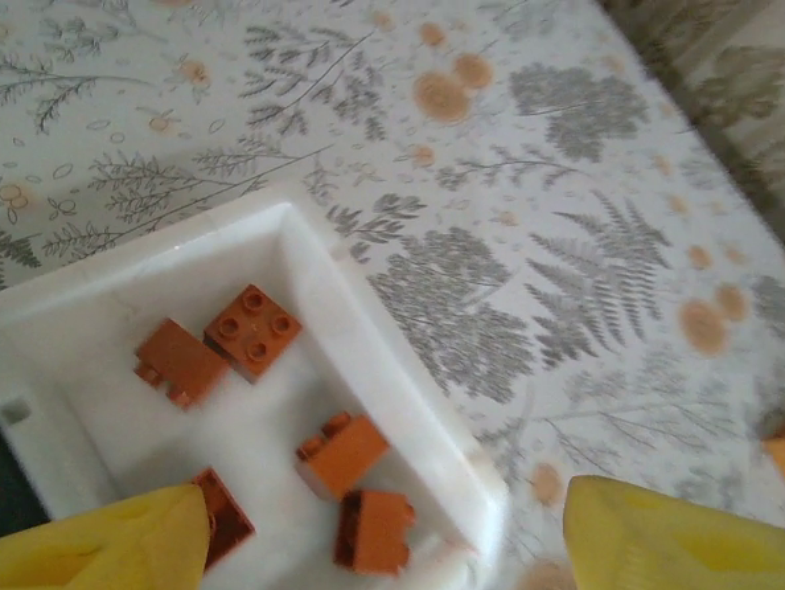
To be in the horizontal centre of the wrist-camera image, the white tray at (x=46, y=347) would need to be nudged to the right.
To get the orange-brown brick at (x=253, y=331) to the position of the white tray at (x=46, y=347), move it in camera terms 5.4 cm left, 0.4 cm down and 6.0 cm back.
